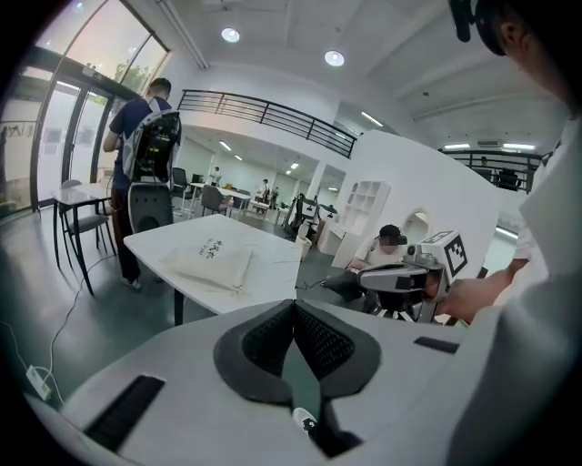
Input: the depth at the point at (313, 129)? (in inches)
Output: It's about 147.5 inches away.
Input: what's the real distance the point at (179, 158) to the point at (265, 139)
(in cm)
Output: My estimate is 373.2 centimetres.
